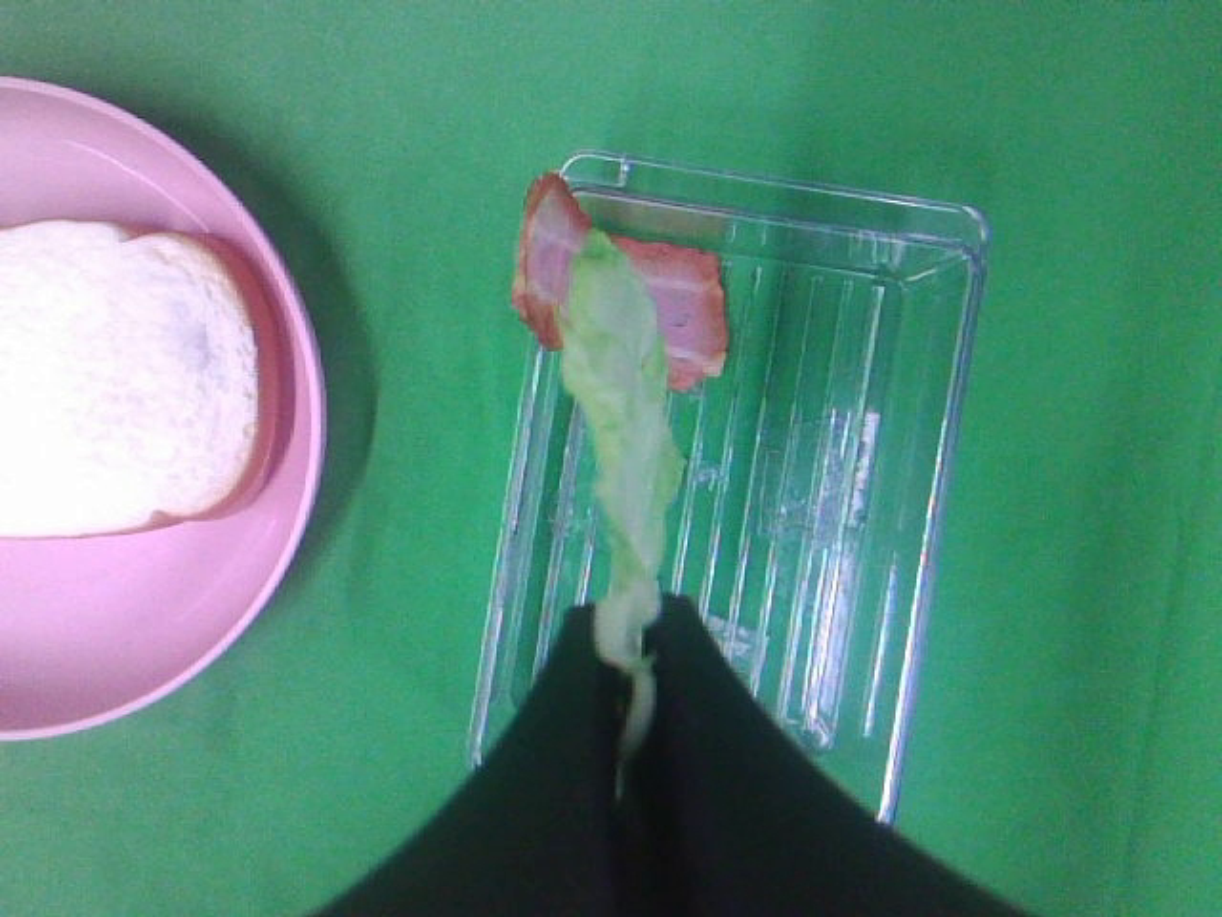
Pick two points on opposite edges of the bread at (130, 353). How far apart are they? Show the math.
Actual span ~ 9.4 cm
Endpoints: (130, 234), (130, 530)
Span in pixels = 530 - 234 = 296 px
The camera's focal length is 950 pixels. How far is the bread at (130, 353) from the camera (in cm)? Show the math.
Distance = focal length * actual span / span in pixels = 950 * 9.4 / 296 = 30.2 cm
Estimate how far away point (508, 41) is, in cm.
32.8
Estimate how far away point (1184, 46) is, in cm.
33.5
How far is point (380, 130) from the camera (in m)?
0.329
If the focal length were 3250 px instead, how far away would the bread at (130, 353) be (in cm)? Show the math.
Distance = focal length * actual span / span in pixels = 3250 * 9.4 / 296 = 103.2 cm
